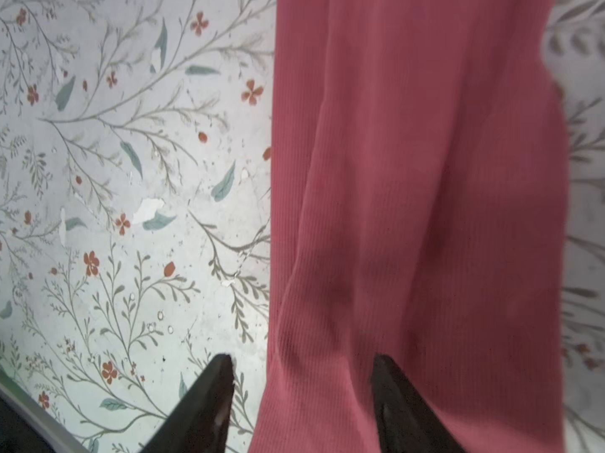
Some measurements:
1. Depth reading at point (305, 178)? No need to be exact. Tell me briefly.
Point (305, 178) has a depth from the camera of 6 in.
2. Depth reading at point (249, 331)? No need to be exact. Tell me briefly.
Point (249, 331) has a depth from the camera of 7 in.
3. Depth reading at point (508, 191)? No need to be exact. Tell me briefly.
Point (508, 191) has a depth from the camera of 4 in.
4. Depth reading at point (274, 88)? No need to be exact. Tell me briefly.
Point (274, 88) has a depth from the camera of 6 in.
